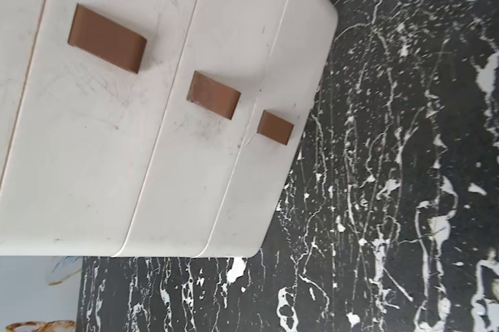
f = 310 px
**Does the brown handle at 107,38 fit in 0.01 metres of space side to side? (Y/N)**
N

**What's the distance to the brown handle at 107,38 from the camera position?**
0.174 metres

